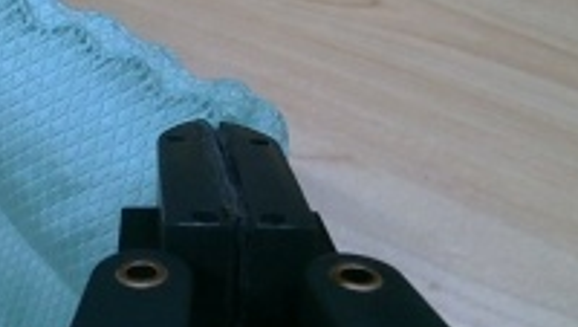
The depth of pixel 362,4 exceeds that of pixel 342,285 by 15.1cm.
From the viewpoint of this photo, pixel 342,128 is 19.8cm away.
The distance from the camera to pixel 527,36 is 22.0cm.
Between pixel 408,270 and pixel 79,91, the nearer to the camera turns out to be pixel 79,91.
Measured from the camera, pixel 59,27 is 10.9cm away.
The distance separating pixel 362,4 and pixel 527,36 is roughly 5.3cm.
distance from pixel 342,128 to pixel 342,285 is roughly 12.6cm
